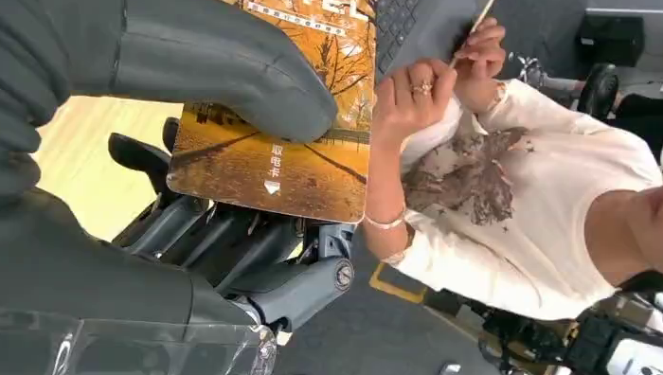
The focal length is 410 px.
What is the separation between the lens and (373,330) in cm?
231.3

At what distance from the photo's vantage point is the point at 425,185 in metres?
0.867

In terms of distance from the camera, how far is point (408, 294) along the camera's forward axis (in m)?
2.440

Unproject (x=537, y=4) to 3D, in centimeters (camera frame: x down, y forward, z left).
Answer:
(-100.0, 224.0, -112.2)

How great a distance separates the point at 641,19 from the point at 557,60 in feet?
1.789

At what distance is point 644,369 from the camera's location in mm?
1523

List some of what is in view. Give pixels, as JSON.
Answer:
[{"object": "card", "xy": [296, 176]}]

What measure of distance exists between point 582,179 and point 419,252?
0.327 meters

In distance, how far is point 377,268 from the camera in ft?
6.933

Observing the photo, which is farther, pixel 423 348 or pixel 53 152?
pixel 423 348

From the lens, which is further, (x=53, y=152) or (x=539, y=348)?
(x=539, y=348)

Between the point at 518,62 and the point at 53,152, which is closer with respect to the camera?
the point at 53,152

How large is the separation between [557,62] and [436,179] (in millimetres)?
2255

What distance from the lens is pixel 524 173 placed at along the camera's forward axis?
773 millimetres

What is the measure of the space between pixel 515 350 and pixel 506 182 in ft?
4.856

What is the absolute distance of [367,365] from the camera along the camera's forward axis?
7.872ft

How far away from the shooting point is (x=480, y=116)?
879 millimetres

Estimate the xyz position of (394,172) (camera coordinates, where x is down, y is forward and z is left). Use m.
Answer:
(-0.019, 0.533, -0.081)
